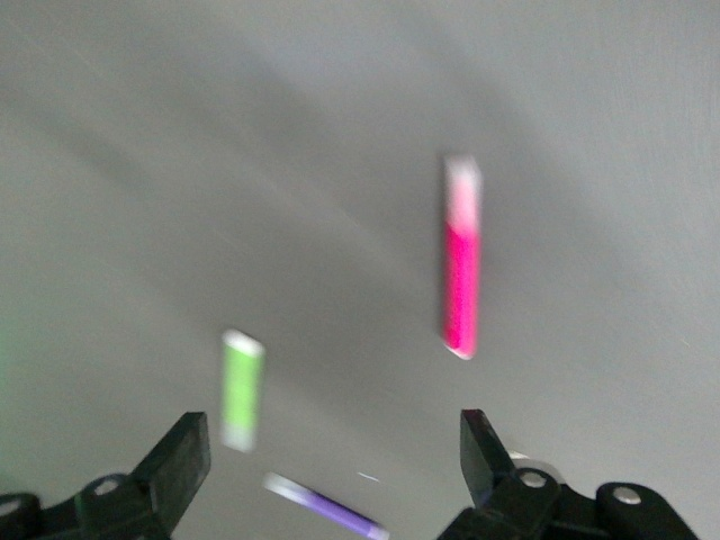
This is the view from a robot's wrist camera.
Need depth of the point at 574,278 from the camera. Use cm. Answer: 26.5 cm
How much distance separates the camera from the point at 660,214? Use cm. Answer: 23.6 cm
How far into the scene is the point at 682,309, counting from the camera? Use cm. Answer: 26.8 cm
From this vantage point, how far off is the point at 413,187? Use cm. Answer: 24.6 cm
